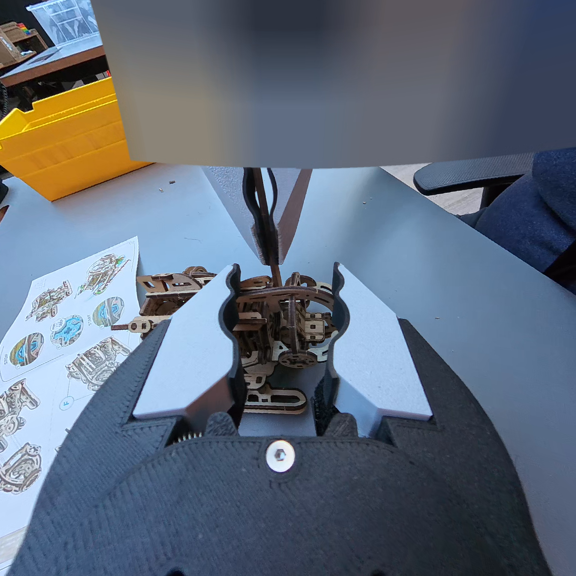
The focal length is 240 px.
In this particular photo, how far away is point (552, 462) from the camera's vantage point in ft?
0.440

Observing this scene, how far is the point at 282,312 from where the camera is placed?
0.149 meters

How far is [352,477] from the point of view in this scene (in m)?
0.047

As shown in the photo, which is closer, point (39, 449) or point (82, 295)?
point (39, 449)

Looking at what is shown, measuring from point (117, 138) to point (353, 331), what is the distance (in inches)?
20.34

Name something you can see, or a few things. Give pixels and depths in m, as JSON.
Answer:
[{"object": "bench", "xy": [436, 280], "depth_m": 0.212}, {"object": "model", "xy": [280, 327], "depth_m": 0.150}]

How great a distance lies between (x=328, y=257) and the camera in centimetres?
25.0

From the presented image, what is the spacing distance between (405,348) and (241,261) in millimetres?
215

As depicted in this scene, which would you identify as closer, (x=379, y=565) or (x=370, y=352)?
(x=379, y=565)

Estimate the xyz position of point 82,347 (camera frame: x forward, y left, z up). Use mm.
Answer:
(235, 200, -58)

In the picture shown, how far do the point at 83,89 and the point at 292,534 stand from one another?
75.0 centimetres

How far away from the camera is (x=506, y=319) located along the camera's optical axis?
18.3 cm

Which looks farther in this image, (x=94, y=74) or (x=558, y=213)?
(x=94, y=74)

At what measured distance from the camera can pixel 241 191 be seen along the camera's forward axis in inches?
4.71

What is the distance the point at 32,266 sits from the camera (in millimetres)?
333

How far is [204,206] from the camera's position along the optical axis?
1.128 feet

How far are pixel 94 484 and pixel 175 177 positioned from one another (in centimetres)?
45.5

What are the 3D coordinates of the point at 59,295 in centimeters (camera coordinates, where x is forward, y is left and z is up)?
(28.3, 26.7, -0.9)
